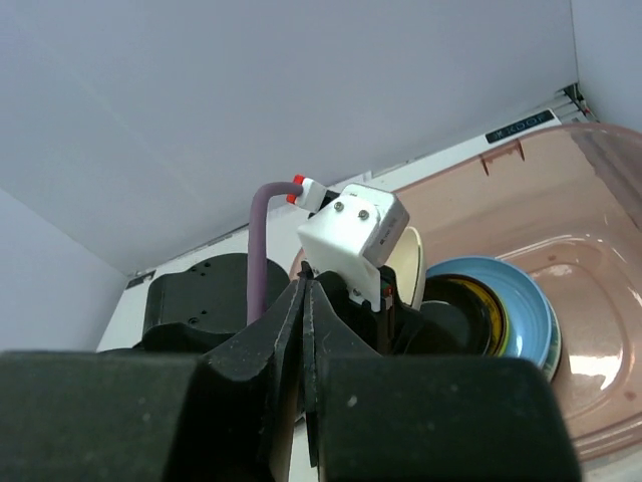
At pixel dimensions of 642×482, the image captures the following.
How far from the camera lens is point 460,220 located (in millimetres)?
528

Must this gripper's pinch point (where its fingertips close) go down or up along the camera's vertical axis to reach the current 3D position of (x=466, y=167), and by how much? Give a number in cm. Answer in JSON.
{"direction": "up", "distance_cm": 11.4}

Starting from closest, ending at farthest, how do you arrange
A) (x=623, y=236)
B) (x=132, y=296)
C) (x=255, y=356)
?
(x=255, y=356)
(x=623, y=236)
(x=132, y=296)

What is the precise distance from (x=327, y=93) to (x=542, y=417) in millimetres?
776

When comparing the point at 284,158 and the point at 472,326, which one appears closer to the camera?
the point at 472,326

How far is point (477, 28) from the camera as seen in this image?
0.65 meters

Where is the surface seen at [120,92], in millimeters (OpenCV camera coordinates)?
(-391, -301, 759)

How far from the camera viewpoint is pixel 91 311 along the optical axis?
1026 mm

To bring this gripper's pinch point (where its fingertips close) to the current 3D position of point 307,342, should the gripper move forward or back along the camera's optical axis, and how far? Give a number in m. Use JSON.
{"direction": "back", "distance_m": 0.060}

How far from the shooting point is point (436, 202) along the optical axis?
1.665 ft

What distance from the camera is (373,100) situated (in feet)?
2.46

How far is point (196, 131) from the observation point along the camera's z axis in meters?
0.82

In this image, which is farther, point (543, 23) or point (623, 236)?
point (543, 23)

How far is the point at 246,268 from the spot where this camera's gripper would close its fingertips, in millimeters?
57

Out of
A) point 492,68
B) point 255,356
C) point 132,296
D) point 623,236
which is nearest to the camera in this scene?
point 255,356

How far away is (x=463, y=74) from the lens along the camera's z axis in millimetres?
704

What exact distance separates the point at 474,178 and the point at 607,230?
0.617 ft

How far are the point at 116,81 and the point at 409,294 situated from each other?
0.70 meters

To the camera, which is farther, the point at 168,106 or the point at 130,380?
the point at 168,106

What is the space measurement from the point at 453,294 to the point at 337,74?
18.25 inches

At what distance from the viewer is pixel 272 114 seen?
0.78 m

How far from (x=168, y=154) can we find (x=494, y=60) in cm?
67.5

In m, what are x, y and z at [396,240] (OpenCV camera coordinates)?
(0.046, -0.004, 0.239)

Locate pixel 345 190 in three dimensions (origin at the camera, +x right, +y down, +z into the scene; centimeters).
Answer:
(1.5, -3.5, 24.3)

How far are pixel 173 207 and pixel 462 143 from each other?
2.241 ft

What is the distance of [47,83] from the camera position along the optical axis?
2.458ft

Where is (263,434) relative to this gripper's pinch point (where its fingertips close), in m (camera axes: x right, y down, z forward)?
(-0.002, 0.012, -0.091)
